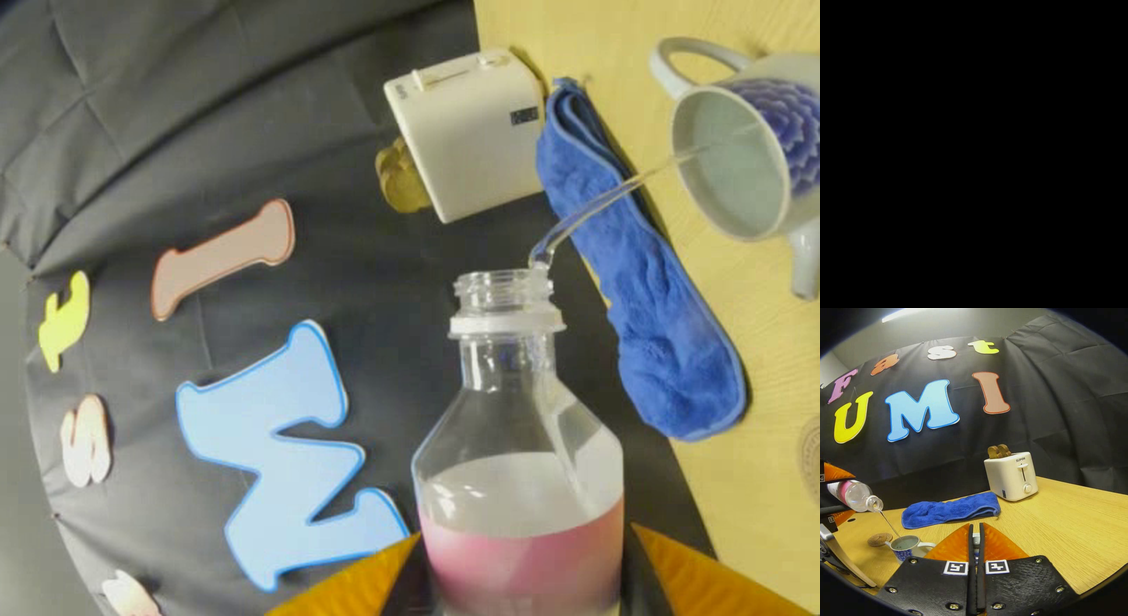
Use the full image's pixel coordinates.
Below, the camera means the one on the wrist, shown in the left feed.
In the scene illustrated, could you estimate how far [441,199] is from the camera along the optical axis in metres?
0.564

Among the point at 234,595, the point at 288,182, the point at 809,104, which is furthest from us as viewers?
the point at 288,182

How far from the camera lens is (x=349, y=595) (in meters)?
0.090

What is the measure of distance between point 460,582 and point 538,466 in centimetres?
4.4

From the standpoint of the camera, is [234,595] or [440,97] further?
[234,595]

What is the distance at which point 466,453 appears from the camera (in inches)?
4.06

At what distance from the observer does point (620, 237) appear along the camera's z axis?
36.8cm

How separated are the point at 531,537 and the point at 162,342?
81.7 centimetres

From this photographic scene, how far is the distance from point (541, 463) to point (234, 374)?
2.174 ft

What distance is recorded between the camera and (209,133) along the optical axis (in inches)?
23.80

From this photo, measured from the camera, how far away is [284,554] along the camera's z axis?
56.0cm

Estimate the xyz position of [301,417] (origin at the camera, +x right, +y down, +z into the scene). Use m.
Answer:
(-0.161, 0.174, 0.617)

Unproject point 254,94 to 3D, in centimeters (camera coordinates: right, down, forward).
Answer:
(-23.9, -34.2, 54.7)

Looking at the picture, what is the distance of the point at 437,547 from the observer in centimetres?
10.2

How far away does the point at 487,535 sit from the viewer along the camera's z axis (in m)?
0.091

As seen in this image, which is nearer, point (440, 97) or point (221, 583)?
point (440, 97)

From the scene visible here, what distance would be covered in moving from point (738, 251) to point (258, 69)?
0.617m
